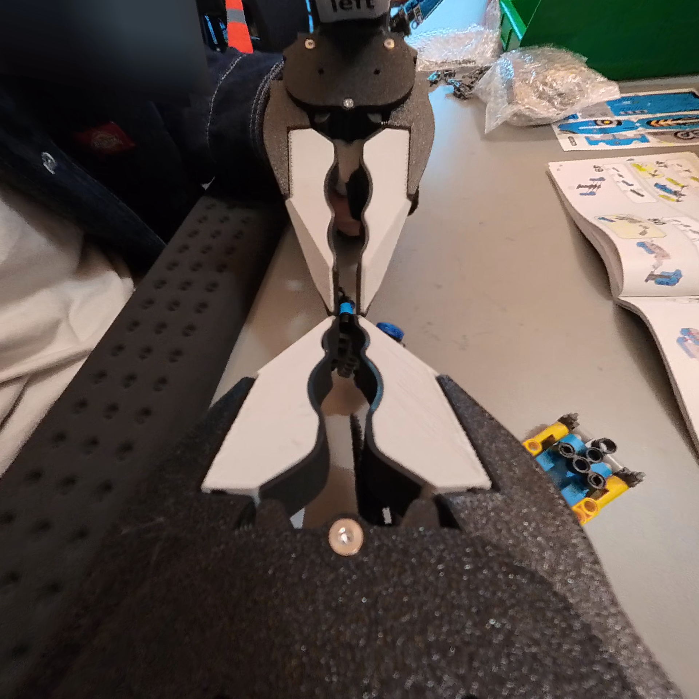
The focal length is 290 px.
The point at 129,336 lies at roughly 21.4 cm from the camera.
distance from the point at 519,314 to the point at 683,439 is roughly 10.9 cm
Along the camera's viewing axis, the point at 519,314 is 21.4 cm out.
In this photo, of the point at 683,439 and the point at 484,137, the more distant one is the point at 484,137.
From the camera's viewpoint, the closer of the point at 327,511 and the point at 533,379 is the point at 327,511.
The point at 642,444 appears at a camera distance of 16.1 cm.
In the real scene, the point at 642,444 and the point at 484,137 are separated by 36.0 cm, point to point.
